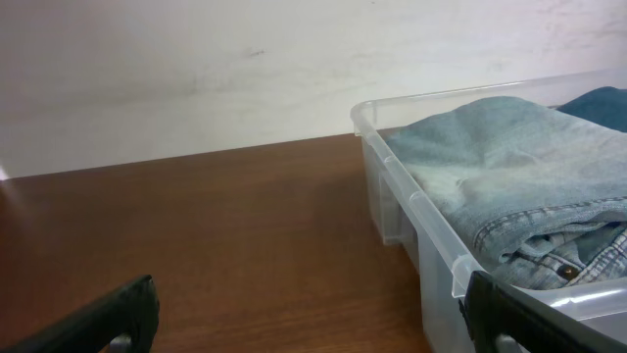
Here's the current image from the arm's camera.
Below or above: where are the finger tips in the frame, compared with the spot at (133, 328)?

above

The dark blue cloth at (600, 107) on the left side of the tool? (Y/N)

N

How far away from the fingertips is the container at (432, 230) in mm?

97 mm

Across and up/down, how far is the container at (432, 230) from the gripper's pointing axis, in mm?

right 63 mm and down 27 mm

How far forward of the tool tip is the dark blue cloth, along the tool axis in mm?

270 mm

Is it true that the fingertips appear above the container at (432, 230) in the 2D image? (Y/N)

N

